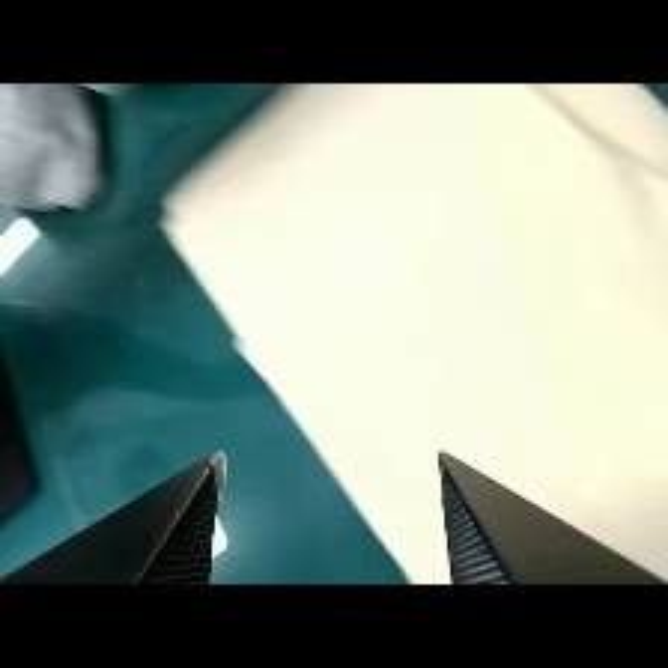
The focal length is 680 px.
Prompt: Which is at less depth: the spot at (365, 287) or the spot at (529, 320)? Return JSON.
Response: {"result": "spot at (529, 320)"}

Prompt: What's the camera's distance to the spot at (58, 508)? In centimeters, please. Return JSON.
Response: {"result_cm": 46.3}

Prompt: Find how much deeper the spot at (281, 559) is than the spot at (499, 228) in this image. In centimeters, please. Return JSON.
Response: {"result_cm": 6.6}

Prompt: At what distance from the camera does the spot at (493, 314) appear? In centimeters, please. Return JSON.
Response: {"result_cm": 28.3}

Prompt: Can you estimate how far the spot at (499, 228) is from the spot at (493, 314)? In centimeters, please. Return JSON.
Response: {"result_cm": 3.6}

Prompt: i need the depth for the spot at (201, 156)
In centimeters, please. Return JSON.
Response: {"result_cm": 39.9}

